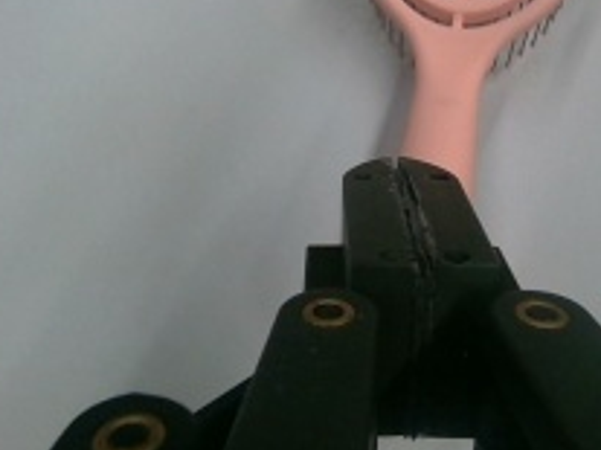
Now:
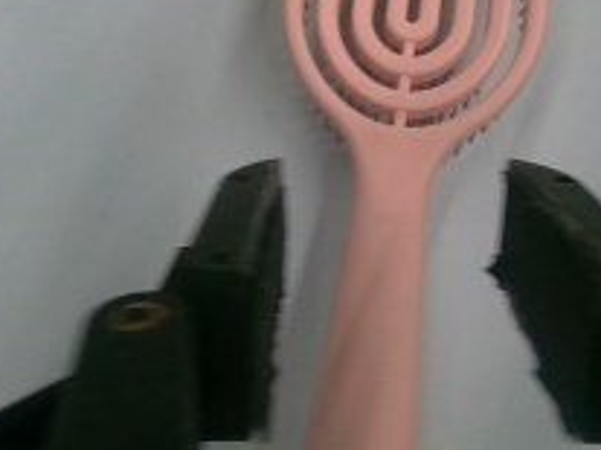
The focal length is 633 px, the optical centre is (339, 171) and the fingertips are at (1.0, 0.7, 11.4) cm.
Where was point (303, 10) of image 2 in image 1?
out of view
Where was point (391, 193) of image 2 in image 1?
[448, 81]
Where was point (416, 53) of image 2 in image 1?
out of view
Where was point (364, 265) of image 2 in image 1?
[423, 139]
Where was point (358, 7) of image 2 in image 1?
out of view
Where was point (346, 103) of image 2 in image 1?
[411, 7]
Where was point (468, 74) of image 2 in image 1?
out of view
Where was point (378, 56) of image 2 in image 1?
out of view
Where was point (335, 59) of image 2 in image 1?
out of view
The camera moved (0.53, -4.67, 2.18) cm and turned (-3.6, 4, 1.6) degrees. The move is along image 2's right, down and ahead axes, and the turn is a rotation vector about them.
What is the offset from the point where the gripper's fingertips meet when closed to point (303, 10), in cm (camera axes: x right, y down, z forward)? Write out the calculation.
In image 1: out of view, so can't triangulate
Estimated depth ≈ 17.8 cm
Right of the camera = (x − centre x) × depth ÷ focal length = (303 − 339) × 17.8 ÷ 633 = -1.0 cm
Down from the camera = (y − centre y) × depth ÷ focal length = (10 − 171) × 17.8 ÷ 633 = -4.5 cm
Offset = (right, down, depth) − fingertips = (-1.0, -4.5, 17.8) − (1.0, 0.7, 11.4) = (-2.0, -5.2, 6.4) cm
Between the fingers? no
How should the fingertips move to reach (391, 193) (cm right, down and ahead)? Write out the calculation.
In image 1: (448, 81)
Lens distortion: small
Corrected for the turn = (448, 81) rotated by (3.6, -4, -1.6) degrees = (401, 39)
Disparity in y = 39 − 193 = -154 px
Pixels from centre = 39 − 171 = -132 px
Depth = (focal length × move down − pixels from centre × move ahead) ÷ disparity = (633 × (-4.67) − (-132) × 2.18) ÷ (-154) = (-2956.11 − (-287.76)) ÷ (-154) = -2668.35 ÷ (-154) = 17.3 cm
Right of the camera = (x − centre x) × depth ÷ focal length = (391 − 339) × 17.3 ÷ 633 = 1.4 cm
Down from the camera = (y − centre y) × depth ÷ focal length = (193 − 171) × 17.3 ÷ 633 = 0.6 cm
Offset = (right, down, depth) − fingertips = (1.4, 0.6, 17.3) − (1.0, 0.7, 11.4) = (0.4, -0.1, 5.9) cm
Between the fingers? no
